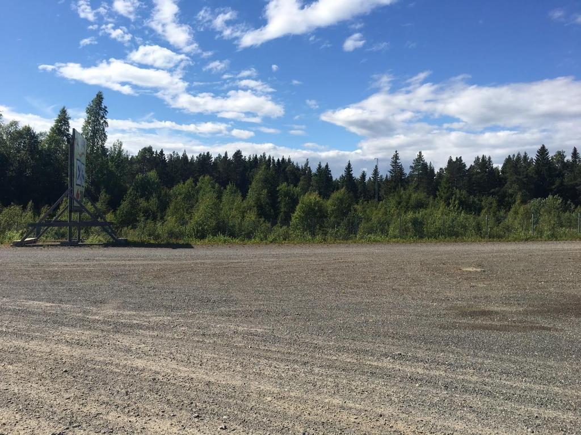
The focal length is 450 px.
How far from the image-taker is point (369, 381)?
182 inches

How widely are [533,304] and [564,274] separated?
4.95 meters

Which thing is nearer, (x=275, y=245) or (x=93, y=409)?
(x=93, y=409)

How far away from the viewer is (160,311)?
7.75 m

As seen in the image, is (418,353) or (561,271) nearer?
(418,353)

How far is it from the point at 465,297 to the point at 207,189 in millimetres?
69778

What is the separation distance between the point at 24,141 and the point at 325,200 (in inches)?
1812

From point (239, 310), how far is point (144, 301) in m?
2.01

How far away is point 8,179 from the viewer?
63.4m

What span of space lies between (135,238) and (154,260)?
8.07 meters

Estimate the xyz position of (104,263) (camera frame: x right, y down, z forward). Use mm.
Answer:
(-5887, 1465, 14258)

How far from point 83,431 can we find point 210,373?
1.47 m

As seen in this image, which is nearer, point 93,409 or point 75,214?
point 93,409

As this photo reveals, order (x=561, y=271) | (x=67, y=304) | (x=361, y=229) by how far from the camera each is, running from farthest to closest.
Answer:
1. (x=361, y=229)
2. (x=561, y=271)
3. (x=67, y=304)

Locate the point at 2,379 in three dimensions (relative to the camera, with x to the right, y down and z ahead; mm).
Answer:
(-2947, 1658, 4605)

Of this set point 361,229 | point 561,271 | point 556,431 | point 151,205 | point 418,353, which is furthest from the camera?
point 151,205

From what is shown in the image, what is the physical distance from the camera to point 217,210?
87.6 feet

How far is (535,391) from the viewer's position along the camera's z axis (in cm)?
441

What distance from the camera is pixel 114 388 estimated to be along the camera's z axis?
4.38 metres

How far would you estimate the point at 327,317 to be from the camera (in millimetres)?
7430

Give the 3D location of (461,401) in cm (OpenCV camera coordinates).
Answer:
(158, 170, 415)

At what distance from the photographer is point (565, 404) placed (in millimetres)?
4109

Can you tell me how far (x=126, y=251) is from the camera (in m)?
18.2
